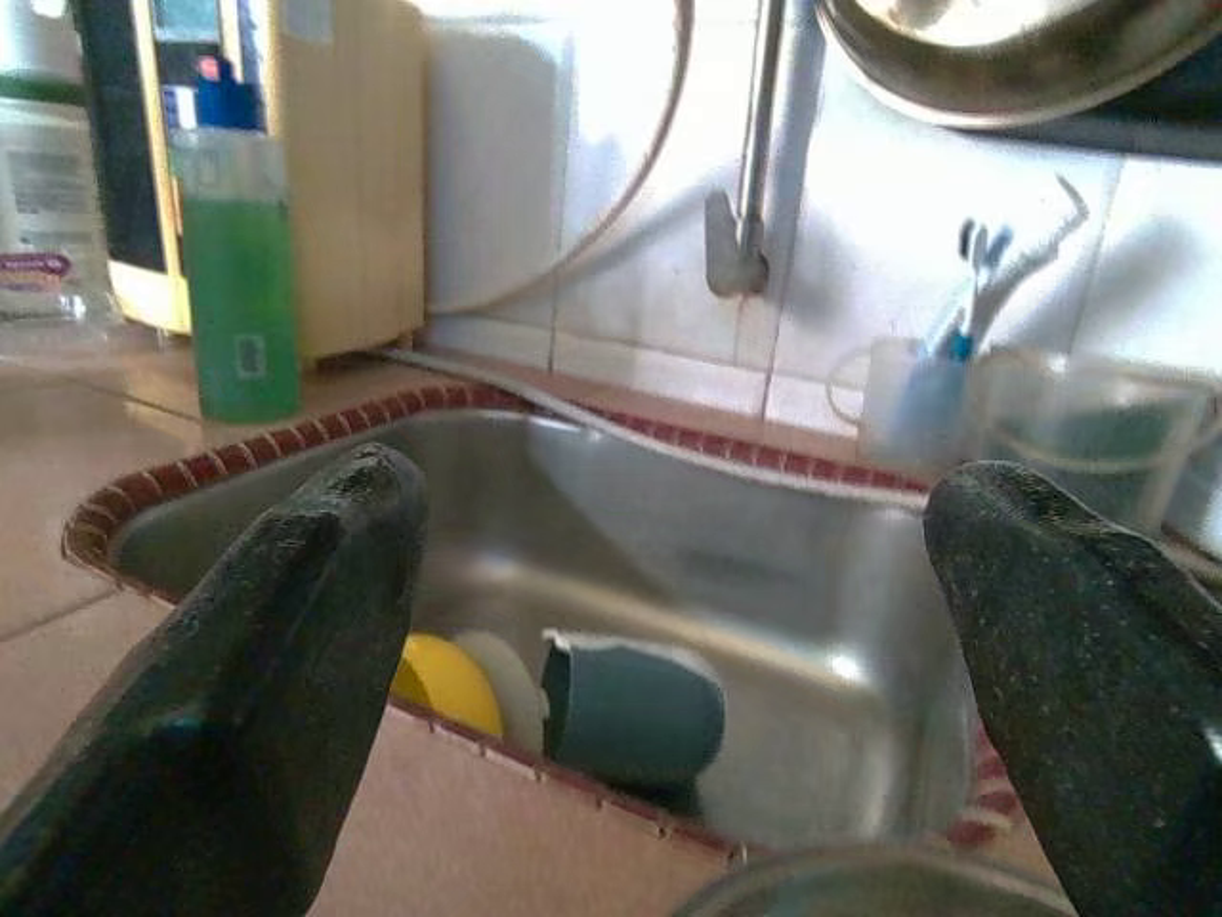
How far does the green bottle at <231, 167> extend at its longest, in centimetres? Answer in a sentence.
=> The span of the green bottle at <231, 167> along its longest direction is 20.4cm.
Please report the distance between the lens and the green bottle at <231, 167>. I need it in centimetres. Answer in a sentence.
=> The camera sees the green bottle at <231, 167> at a depth of 42.3cm.
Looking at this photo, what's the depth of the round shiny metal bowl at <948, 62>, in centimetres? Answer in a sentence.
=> In camera coordinates, the round shiny metal bowl at <948, 62> has a depth of 42.5cm.
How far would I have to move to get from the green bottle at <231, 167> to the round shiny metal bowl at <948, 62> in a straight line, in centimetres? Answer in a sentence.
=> The vector from the green bottle at <231, 167> to the round shiny metal bowl at <948, 62> has a length of 40.2cm.
